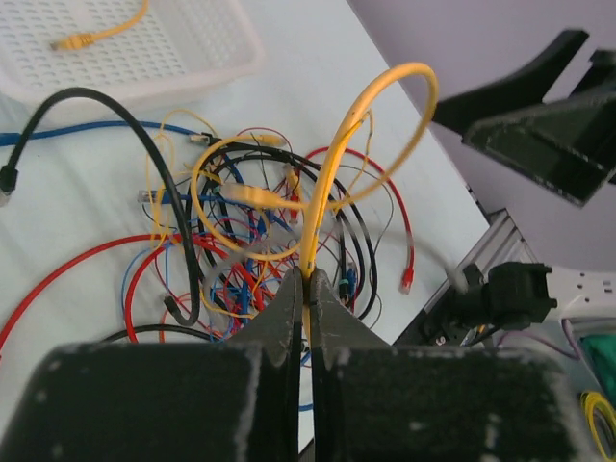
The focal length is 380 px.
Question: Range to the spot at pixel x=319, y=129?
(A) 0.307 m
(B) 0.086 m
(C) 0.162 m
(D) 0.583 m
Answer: (D)

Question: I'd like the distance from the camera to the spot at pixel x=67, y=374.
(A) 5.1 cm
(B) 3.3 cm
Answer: (B)

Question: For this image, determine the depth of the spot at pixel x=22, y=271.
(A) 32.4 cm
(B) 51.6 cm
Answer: (A)

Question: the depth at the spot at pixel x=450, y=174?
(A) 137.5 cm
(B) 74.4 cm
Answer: (B)

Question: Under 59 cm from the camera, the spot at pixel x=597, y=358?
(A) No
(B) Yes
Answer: (A)

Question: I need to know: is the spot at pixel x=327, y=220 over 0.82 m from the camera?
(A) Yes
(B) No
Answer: (B)

